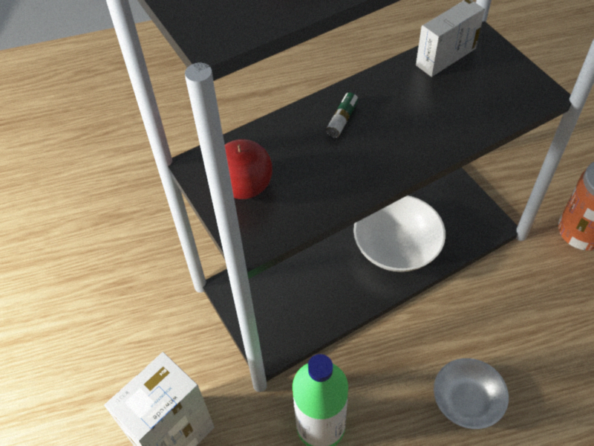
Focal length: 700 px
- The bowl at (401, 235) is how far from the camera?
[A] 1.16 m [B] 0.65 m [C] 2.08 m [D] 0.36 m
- [A] 1.16 m
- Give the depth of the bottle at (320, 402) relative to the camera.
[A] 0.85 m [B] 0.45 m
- [A] 0.85 m
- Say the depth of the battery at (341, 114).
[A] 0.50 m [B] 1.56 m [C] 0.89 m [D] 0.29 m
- [C] 0.89 m
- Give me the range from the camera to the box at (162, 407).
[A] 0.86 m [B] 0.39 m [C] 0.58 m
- [A] 0.86 m
